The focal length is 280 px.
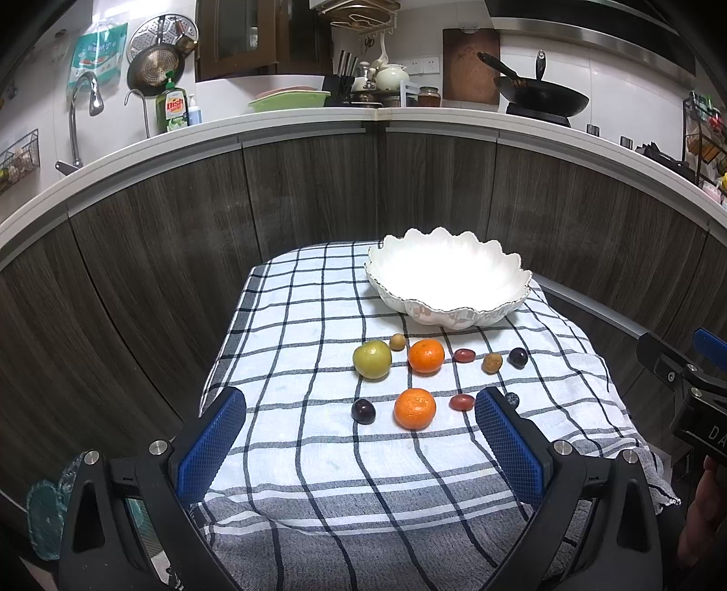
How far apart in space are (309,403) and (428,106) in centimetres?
127.1

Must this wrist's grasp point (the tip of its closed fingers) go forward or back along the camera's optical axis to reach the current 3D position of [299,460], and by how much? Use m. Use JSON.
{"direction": "forward", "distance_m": 0.122}

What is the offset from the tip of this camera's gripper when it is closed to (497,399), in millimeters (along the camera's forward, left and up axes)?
(-38, -53, 0)

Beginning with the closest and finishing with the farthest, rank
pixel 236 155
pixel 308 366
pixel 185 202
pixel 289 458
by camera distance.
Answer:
pixel 289 458 → pixel 308 366 → pixel 185 202 → pixel 236 155

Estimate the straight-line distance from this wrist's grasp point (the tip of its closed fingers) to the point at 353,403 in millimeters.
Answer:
177

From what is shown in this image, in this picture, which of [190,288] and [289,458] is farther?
[190,288]

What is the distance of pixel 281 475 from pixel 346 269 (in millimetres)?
413

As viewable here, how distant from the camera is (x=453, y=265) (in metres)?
0.541

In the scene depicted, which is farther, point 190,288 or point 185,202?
point 190,288

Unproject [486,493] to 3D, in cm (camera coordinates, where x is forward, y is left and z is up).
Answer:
(20.8, -12.5, -18.1)

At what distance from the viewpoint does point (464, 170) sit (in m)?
0.631

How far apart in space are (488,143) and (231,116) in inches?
37.59

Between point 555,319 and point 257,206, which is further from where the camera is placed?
point 257,206

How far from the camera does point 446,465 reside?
239 millimetres

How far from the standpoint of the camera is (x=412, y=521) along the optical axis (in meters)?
0.200

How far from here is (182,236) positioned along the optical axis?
483 mm

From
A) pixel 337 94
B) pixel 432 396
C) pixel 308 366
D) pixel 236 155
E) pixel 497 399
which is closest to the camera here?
pixel 497 399

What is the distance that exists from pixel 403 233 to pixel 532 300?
52.6cm

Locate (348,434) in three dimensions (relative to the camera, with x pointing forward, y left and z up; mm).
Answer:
(279, 11, -135)

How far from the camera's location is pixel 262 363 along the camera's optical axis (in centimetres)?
36.6

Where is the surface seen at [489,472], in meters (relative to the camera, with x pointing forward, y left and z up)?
(0.225, -0.131, -0.165)

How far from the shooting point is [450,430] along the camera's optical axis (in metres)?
0.274

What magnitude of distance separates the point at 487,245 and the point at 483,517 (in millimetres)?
477

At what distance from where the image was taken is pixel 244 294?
49.1 cm

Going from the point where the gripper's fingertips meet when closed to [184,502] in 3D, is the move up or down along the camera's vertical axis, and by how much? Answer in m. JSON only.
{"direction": "down", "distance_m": 0.019}

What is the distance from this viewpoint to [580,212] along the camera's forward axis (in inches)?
18.20

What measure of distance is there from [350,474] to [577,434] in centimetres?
26.2
